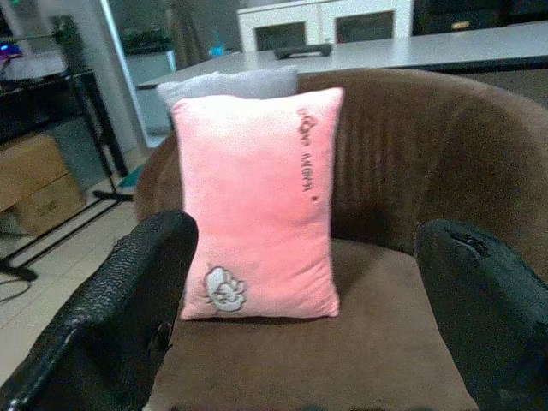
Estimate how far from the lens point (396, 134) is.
717 millimetres

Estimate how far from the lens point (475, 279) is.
72 millimetres

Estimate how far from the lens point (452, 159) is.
640 millimetres

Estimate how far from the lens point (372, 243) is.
799 millimetres

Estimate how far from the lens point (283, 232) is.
552 millimetres

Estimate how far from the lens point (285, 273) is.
561 millimetres

